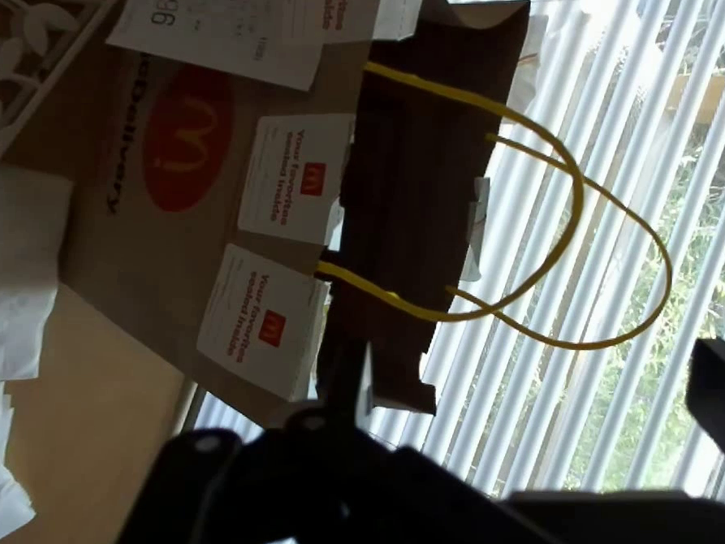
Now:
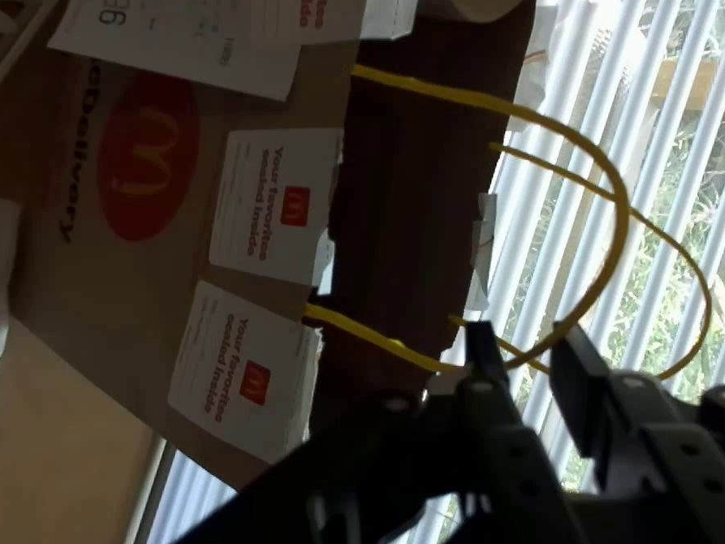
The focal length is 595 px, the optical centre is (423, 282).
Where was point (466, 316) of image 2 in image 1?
[461, 286]
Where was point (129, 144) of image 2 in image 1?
[172, 128]
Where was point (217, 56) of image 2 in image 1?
[251, 52]
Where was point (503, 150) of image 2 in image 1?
[499, 141]
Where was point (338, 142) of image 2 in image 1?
[351, 125]
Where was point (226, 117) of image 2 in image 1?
[257, 106]
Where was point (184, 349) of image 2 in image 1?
[213, 303]
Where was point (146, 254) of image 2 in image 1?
[183, 222]
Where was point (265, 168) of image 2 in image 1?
[288, 147]
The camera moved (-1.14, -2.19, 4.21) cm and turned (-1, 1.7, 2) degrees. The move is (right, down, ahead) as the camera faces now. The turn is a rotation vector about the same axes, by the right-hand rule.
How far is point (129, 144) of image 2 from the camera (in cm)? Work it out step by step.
Match in image 1: (172, 128)
Lens distortion: small
Corrected for the turn = (172, 128) rotated by (1, -1.7, -2) degrees = (144, 124)
Parallax in y = 124 - 144 = -20 px
Pixels from centre = 124 - 282 = -158 px
Depth = (focal length × move down - pixels from centre × move ahead) / parallax = (595 × (-2.19) - (-158) × 4.21) / (-20) = (-1303.05 - (-665.18)) / (-20) = -637.87 / (-20) = 31.9 cm
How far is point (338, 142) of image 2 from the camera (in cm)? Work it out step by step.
Match in image 1: (351, 125)
Lens distortion: small
Corrected for the turn = (351, 125) rotated by (1, -1.7, -2) degrees = (327, 116)
Parallax in y = 116 - 142 = -26 px
Pixels from centre = 116 - 282 = -166 px
Depth = (focal length × move down - pixels from centre × move ahead) / parallax = (595 × (-2.19) - (-166) × 4.21) / (-26) = (-1303.05 - (-698.86)) / (-26) = -604.19 / (-26) = 23.2 cm
